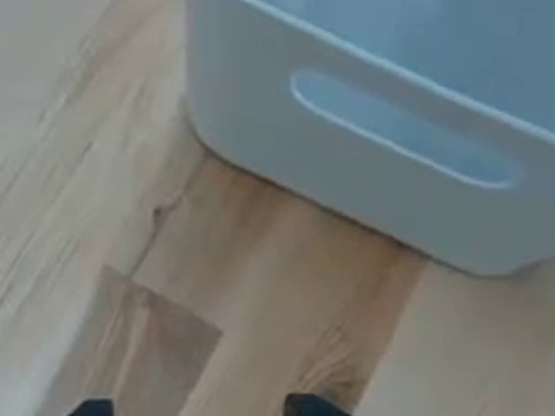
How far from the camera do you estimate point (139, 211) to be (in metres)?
0.255

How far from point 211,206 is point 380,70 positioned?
86 millimetres

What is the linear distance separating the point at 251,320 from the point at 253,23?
93 millimetres

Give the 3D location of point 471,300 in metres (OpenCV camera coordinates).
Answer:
(0.060, 0.030, 0.267)

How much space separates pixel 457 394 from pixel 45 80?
0.166m

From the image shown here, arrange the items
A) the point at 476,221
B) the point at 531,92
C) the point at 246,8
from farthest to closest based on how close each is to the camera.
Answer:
the point at 531,92, the point at 476,221, the point at 246,8

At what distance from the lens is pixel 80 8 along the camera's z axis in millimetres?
283

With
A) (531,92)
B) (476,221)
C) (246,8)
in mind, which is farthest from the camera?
(531,92)

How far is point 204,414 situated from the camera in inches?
9.11

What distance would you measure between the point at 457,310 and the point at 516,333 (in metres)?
0.020

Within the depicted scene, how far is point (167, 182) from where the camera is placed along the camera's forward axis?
0.261 metres

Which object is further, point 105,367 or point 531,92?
point 531,92

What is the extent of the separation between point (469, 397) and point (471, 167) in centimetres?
7.1

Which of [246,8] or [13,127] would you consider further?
[13,127]

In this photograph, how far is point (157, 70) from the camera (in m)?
0.279

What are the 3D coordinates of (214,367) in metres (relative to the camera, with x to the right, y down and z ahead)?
(-0.019, 0.048, 0.238)

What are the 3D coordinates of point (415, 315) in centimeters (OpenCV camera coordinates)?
(4.2, 3.4, 26.0)

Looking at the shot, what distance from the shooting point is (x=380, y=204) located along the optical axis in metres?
0.251

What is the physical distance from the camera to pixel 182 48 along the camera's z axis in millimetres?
285

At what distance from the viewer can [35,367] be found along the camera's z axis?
0.225m

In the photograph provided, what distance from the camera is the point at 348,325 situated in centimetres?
25.4

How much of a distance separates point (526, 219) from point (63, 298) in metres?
0.131
